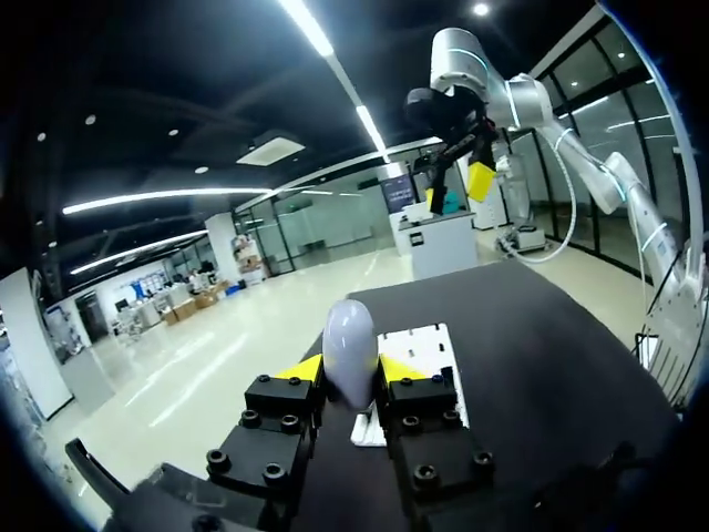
**What's the range from the camera to the pale grey case located at (349, 347) in metres? Number only.**
0.09

**How far off is the surface at (223, 204) from whoever took this picture in metres? Number only.**
5.04

**how far away is the surface at (182, 316) from the camera in this shot
Give it in metres. Number only.**
4.26

